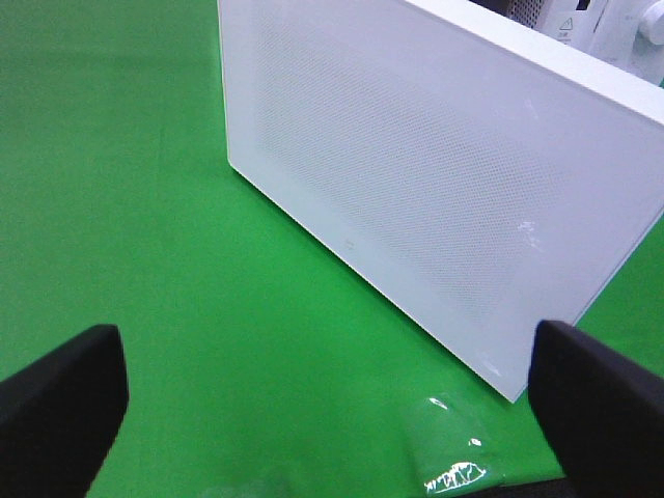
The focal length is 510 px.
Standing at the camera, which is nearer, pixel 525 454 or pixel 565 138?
pixel 565 138

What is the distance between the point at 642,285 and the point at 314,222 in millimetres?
306

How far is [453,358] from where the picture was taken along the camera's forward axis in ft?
1.339

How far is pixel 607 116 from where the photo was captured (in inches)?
8.62

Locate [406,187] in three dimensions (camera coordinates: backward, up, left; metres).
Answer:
(-0.337, 0.026, -0.050)

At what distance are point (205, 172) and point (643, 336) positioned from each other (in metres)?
0.431

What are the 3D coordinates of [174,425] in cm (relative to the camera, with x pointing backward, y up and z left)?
(-36.0, -13.9, 10.8)

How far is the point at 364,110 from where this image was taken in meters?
0.329

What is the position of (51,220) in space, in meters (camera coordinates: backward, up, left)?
(-0.477, 0.005, 0.257)

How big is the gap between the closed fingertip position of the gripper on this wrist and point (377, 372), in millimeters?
289

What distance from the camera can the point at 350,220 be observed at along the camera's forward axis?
1.337 feet

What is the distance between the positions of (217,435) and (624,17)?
0.497 m

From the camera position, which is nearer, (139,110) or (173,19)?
(139,110)

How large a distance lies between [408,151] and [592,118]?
11.5 cm

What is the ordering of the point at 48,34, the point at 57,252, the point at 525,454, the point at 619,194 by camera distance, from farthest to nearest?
the point at 48,34
the point at 57,252
the point at 525,454
the point at 619,194

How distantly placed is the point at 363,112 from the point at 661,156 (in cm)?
17.1

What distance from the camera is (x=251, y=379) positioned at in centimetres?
38.6

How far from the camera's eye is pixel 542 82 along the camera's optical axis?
0.233 metres

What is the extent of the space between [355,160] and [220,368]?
0.614 feet

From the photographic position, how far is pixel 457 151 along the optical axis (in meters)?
0.290

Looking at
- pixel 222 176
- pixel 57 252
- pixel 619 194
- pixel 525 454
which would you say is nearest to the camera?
pixel 619 194

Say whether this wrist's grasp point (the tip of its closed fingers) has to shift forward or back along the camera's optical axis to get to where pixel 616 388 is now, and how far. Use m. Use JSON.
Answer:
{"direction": "back", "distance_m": 0.030}

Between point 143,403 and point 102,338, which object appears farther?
point 143,403

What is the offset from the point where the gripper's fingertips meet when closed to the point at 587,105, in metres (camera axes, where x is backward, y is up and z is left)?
(-0.102, 0.084, -0.111)

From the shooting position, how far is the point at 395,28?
10.98 inches

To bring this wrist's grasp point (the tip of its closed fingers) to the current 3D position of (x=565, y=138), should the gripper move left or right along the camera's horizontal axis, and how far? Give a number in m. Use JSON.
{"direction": "right", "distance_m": 0.109}

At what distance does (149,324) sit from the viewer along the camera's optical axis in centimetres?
41.2
